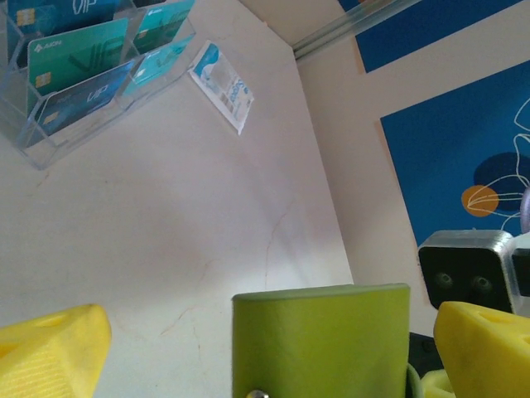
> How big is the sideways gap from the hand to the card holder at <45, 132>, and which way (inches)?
6.1 inches left.
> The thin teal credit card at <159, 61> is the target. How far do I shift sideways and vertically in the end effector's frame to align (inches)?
4.1 inches left, then 2.2 inches up.
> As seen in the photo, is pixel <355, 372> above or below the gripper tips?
Below.
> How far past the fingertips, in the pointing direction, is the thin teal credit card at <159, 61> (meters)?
0.262 meters.
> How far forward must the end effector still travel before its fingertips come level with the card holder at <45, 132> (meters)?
0.148 meters.
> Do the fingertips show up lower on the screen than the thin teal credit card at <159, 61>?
Yes.
